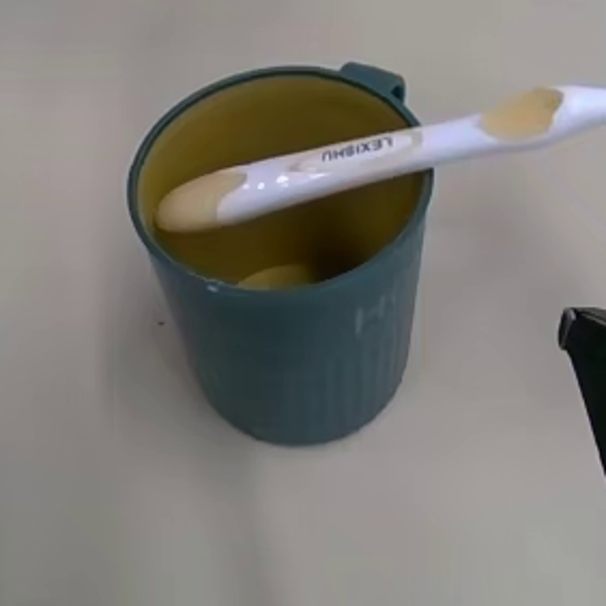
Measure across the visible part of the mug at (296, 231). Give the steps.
Actual size ≈ 11.0 cm
Opposite edges: (238, 76), (368, 422)
Size in pixels = √((368 − 238)² + (422 − 76)²) = 370 px
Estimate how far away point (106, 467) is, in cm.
26.8
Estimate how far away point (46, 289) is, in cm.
31.4
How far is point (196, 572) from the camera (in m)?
0.245
